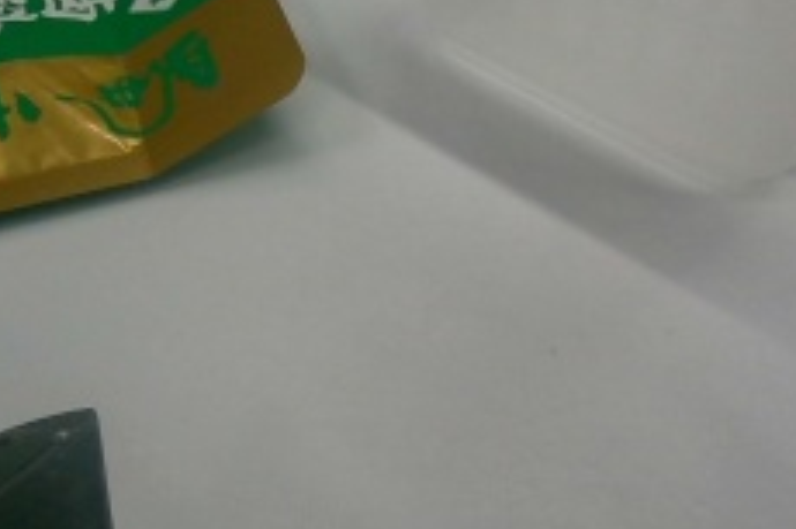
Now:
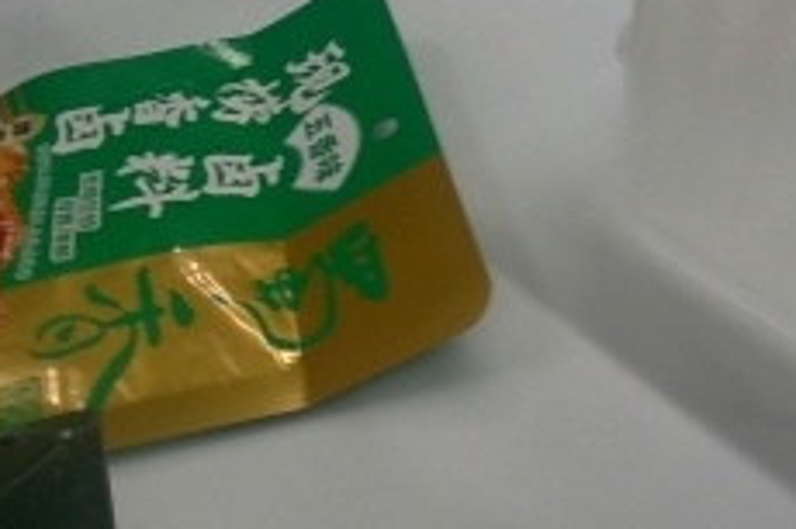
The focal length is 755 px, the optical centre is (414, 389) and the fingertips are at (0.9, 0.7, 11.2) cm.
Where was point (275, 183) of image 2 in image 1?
[112, 10]
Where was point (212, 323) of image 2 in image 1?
[59, 118]
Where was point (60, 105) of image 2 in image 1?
out of view
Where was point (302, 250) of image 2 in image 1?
[141, 60]
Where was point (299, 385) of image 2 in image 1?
[143, 161]
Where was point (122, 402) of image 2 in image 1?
out of view
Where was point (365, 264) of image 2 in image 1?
[197, 62]
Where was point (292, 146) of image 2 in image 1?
out of view
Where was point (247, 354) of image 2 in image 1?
[93, 143]
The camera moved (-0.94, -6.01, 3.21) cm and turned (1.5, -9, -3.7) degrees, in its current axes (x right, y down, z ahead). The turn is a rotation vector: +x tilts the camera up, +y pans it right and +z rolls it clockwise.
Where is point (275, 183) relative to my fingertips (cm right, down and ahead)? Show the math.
Match in image 1: (112, 10)
Lens distortion: small
Corrected for the turn = (112, 10) rotated by (-1.5, 9, 3.7) degrees = (268, 37)
Disparity in y = 37 - 183 = -146 px
Pixels from centre = 37 - 389 = -352 px
Depth = (focal length × move down - pixels from centre × move ahead) / disparity = (755 × (-6.01) - (-352) × 3.21) / (-146) = (-4537.55 - (-1129.92)) / (-146) = -3407.63 / (-146) = 23.3 cm
Right of the camera = (x - centre x) × depth / focal length = (275 - 414) × 23.3 / 755 = -4.3 cm
Down from the camera = (y - centre y) × depth / focal length = (183 - 389) × 23.3 / 755 = -6.4 cm
Offset = (right, down, depth) - fingertips = (-4.3, -6.4, 23.3) - (0.9, 0.7, 11.2) = (-5.2, -7.1, 12.1) cm
Between the fingers? no
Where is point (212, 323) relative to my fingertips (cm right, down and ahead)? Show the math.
Match in image 1: (59, 118)
Lens distortion: small
Corrected for the turn = (59, 118) rotated by (-1.5, 9, 3.7) degrees = (213, 137)
Disparity in y = 137 - 323 = -186 px
Pixels from centre = 137 - 389 = -252 px
Depth = (focal length × move down - pixels from centre × move ahead) / disparity = (755 × (-6.01) - (-252) × 3.21) / (-186) = (-4537.55 - (-808.92)) / (-186) = -3728.63 / (-186) = 20.0 cm
Right of the camera = (x - centre x) × depth / focal length = (212 - 414) × 20.0 / 755 = -5.4 cm
Down from the camera = (y - centre y) × depth / focal length = (323 - 389) × 20.0 / 755 = -1.7 cm
Offset = (right, down, depth) - fingertips = (-5.4, -1.7, 20.0) - (0.9, 0.7, 11.2) = (-6.3, -2.4, 8.8) cm
Between the fingers? no
